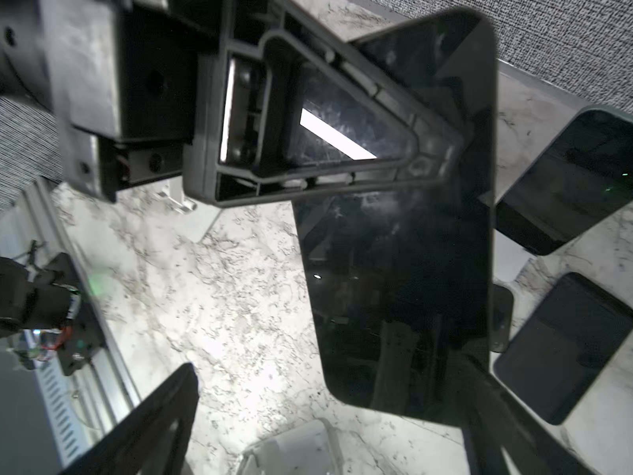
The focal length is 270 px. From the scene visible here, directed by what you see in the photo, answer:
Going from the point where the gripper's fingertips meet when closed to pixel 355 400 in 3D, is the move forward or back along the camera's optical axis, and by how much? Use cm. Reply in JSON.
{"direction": "forward", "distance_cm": 4.1}

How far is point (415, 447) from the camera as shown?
0.301m

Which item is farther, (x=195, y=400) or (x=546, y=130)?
(x=546, y=130)

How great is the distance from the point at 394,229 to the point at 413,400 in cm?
7.6

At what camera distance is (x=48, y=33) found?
63 millimetres

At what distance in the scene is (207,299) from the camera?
0.400 meters

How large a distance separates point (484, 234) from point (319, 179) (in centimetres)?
5.8

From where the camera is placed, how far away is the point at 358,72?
7.9cm

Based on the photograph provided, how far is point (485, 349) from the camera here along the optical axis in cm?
10.1

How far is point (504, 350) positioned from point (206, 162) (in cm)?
35.9

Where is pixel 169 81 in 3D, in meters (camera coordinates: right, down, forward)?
(-0.043, -0.043, 0.075)

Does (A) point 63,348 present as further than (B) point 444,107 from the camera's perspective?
Yes

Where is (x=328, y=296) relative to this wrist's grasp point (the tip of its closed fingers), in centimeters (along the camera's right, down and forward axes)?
(0.8, -2.2, 2.5)

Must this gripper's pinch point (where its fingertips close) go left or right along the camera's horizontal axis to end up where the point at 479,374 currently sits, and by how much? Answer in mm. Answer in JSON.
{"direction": "right", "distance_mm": 54}

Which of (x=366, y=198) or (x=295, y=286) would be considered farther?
(x=295, y=286)

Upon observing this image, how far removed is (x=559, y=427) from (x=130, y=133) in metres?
0.420

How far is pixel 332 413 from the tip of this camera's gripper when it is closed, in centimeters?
27.5

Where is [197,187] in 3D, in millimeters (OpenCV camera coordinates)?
(-43, -17, 94)

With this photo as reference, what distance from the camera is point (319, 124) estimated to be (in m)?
0.099

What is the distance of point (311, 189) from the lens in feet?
0.305

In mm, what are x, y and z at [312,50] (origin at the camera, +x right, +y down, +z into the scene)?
(-1, -51, 76)

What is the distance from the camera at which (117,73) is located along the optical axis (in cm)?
6.4

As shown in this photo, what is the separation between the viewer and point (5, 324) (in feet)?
1.116

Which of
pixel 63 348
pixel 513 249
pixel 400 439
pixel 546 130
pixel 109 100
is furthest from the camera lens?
pixel 63 348

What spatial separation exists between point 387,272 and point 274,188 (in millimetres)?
54

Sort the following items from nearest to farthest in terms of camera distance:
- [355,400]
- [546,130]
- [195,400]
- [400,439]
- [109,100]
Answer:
[109,100] → [195,400] → [355,400] → [400,439] → [546,130]

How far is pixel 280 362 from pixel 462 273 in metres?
0.310
